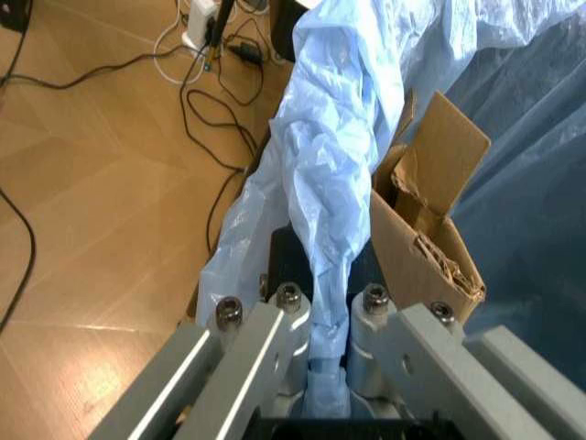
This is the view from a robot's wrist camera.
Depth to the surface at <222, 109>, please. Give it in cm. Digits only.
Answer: 112.5
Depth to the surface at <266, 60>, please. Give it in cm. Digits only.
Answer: 132.6
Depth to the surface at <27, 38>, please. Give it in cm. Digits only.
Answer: 90.2
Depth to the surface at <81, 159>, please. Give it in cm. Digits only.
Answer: 84.8
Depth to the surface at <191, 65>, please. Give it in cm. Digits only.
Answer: 113.4
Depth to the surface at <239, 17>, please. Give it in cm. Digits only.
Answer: 133.9
